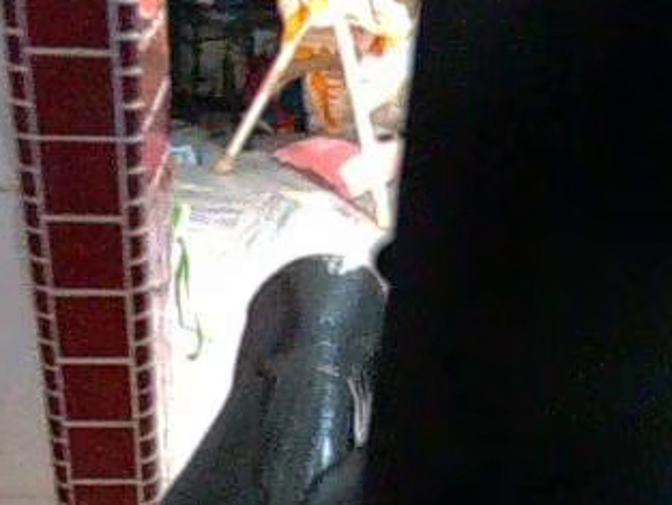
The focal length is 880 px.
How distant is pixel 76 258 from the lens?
1.750 feet

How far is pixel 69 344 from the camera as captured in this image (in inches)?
22.01

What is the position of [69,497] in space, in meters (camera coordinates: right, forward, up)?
(-0.190, 0.614, -0.175)

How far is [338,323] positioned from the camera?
0.085 m

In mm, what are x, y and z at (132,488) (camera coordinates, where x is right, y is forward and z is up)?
(-145, 612, -168)

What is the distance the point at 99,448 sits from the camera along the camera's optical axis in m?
0.596

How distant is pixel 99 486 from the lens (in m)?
0.610

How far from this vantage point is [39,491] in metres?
0.617

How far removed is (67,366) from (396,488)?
21.18 inches

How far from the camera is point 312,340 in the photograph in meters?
0.082

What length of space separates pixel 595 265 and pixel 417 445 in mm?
18

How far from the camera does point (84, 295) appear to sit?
21.44 inches

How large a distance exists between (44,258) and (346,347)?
0.485m

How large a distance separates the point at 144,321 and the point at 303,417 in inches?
19.84

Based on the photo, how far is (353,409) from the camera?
0.075 m

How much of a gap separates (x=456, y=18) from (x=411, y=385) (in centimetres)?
2.5

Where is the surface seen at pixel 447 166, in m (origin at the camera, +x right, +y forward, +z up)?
(0.007, 0.057, 0.006)
